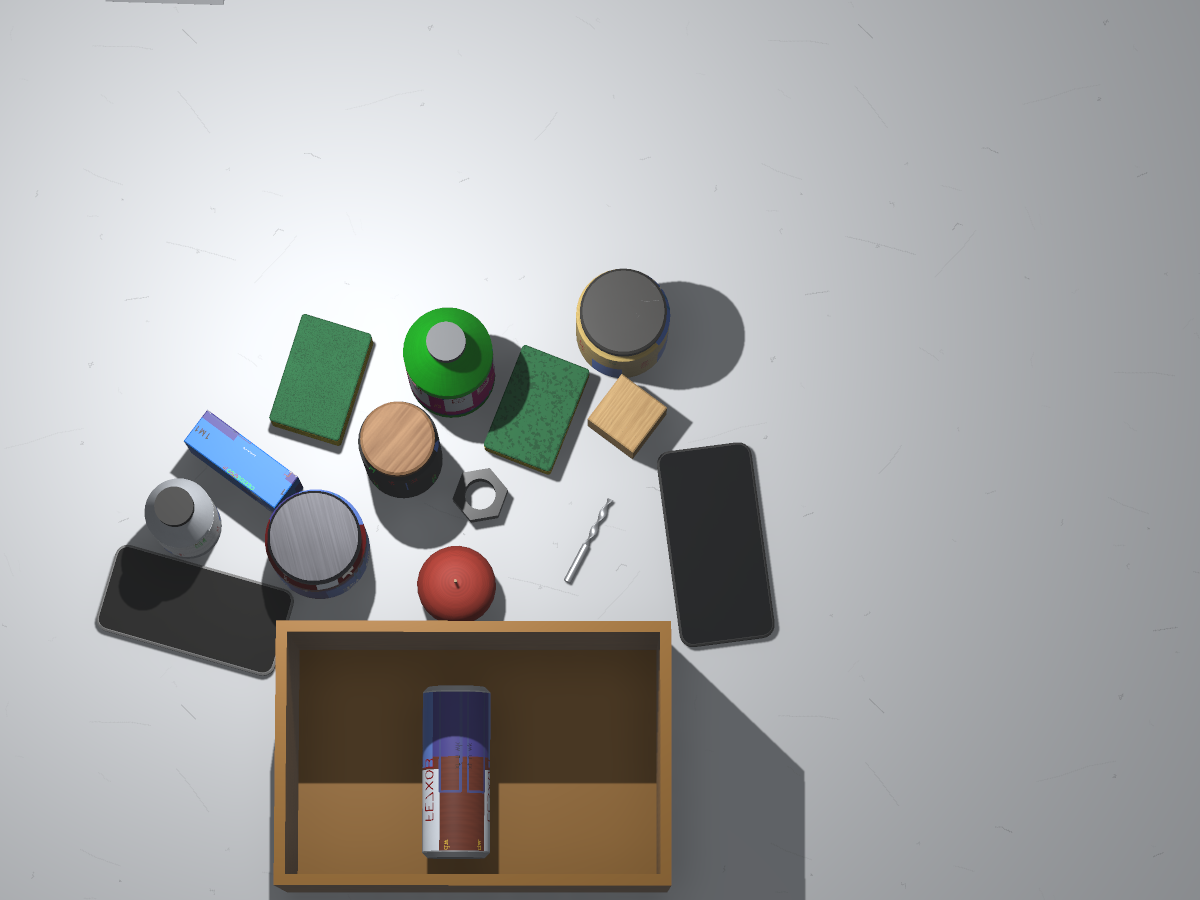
Operator: What's the depth to the cube at (627,416) (meters)? Leave out the unit.
Robot: 3.72
Operator: In this picture, how far from the camera is the can at (456,772) (meters)? Leave out the unit.
Robot: 3.68
Operator: How far is the phone at (715,544) from me, looking through this camera (meters)? Leave out the unit.
Robot: 3.75
